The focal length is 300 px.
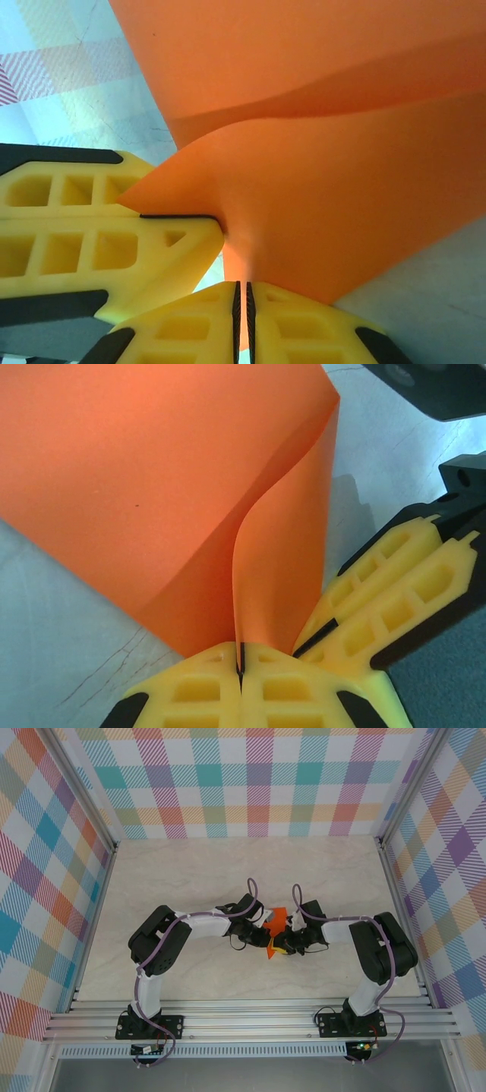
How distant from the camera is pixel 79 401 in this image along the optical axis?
0.227ft

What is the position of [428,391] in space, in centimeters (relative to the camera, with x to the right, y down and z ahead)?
(5.3, -4.4, 8.3)

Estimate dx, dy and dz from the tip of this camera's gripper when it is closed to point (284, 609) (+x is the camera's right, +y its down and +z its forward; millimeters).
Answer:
(15, -14, 9)

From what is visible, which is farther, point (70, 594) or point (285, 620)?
point (285, 620)

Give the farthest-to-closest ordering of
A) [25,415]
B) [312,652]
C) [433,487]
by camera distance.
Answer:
[433,487]
[312,652]
[25,415]

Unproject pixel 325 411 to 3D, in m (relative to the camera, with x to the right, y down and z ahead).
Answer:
(0.031, -0.049, 0.107)

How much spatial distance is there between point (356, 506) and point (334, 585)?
0.035m

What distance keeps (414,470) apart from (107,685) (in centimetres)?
15.1

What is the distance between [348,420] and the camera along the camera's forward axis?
0.377ft

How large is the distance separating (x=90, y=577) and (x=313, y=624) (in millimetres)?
72

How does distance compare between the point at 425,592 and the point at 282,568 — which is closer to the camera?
the point at 425,592

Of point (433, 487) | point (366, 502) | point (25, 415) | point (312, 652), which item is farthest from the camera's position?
point (433, 487)

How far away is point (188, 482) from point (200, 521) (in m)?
0.011

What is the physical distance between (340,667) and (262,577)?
0.035m

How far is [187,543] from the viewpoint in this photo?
0.084 meters

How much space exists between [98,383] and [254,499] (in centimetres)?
5.1

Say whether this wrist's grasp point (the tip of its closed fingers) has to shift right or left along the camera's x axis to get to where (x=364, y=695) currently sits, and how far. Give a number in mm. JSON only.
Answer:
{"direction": "right", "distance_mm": 25}

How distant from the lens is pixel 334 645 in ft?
0.270

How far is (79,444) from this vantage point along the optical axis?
2.75 inches

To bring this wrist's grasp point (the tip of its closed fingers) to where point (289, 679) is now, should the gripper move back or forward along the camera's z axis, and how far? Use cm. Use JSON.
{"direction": "back", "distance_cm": 2.4}

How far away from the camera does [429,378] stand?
78mm

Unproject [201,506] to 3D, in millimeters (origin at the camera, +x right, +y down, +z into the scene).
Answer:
(-11, -12, 85)

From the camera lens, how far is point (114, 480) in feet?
0.243

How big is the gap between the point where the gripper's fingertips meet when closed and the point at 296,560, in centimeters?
3.8

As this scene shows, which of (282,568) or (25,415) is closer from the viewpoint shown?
(25,415)

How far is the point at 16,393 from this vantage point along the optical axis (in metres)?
0.063

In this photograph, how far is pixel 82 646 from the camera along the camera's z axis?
73 millimetres
